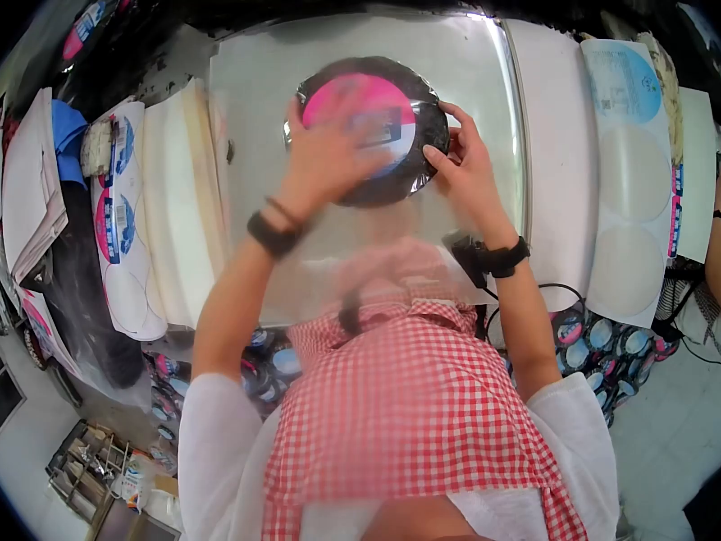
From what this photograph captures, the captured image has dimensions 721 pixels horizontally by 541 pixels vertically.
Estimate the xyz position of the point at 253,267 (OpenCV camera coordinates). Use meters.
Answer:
(-0.113, -0.003, 0.280)

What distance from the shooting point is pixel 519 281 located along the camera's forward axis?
28.8cm

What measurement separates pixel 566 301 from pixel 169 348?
3.049 feet

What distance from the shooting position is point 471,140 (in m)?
0.270

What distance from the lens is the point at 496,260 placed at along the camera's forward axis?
303mm

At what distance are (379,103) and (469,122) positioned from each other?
106 millimetres

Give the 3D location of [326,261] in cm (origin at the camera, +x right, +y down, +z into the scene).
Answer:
(-6.7, -1.8, 54.8)

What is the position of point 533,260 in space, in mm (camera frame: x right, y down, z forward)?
(269, -16, 371)

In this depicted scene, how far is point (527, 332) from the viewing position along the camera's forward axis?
0.283m

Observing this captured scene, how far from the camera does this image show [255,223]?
29.5 cm

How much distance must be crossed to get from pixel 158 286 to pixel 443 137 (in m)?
0.537

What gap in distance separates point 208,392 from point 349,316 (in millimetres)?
214

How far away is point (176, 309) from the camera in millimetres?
439

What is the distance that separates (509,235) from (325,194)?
0.210 meters

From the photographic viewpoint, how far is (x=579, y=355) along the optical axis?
1.017m

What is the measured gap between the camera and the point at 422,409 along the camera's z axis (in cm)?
18.1

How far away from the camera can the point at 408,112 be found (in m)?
0.284
